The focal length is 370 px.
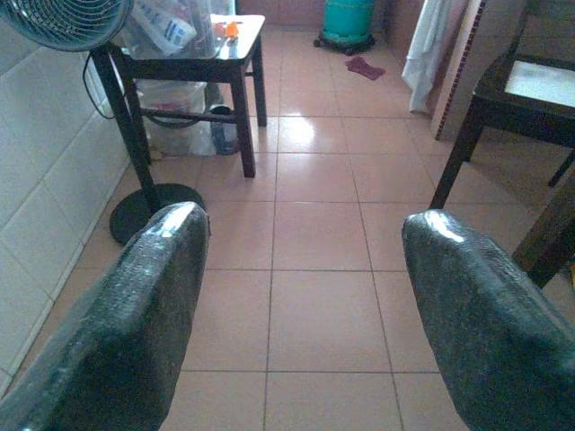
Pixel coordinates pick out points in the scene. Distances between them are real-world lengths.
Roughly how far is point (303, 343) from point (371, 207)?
48.7 centimetres

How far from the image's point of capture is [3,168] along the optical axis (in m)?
0.742

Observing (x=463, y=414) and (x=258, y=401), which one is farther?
(x=258, y=401)

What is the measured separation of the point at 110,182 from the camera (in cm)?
114.0

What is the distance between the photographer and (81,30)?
0.644 metres

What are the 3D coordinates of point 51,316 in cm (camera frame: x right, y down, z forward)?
(-57.0, 25.2, 87.2)

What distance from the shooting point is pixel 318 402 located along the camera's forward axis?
752mm

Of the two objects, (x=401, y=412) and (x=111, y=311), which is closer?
(x=111, y=311)

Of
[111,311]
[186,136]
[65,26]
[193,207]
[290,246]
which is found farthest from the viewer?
[186,136]

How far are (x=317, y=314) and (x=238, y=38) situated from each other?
0.804 meters

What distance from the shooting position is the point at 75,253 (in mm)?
974

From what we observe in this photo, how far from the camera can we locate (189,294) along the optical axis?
84 millimetres

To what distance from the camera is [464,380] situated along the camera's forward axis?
2.80 inches

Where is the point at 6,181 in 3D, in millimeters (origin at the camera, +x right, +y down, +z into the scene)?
(-585, -64, 753)

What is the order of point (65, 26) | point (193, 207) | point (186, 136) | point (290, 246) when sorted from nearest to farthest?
point (193, 207) < point (65, 26) < point (290, 246) < point (186, 136)

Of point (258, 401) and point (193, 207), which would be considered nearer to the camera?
point (193, 207)

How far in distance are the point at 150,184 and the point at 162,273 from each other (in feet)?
3.350

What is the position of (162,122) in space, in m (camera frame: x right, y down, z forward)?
(-0.404, -0.289, 1.166)

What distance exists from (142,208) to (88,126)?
0.272 metres

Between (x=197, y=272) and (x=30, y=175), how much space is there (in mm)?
914

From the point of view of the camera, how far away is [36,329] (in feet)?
2.758

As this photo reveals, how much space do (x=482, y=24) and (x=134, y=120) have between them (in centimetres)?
110.0

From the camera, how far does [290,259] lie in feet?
3.256
